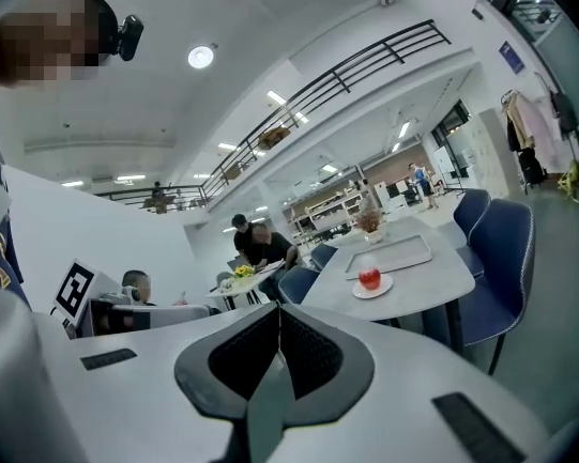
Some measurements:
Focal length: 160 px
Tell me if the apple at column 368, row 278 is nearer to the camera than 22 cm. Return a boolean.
false
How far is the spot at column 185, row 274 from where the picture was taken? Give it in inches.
Roughly 97.9 in.
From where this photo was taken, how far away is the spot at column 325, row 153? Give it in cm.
I'd say 386.5 cm.
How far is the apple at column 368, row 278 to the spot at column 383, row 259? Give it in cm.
Straight line: 27.8 cm.
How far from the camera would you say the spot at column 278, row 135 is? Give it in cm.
Estimated at 347.0 cm.
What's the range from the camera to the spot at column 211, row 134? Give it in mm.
It's about 4158 mm away.
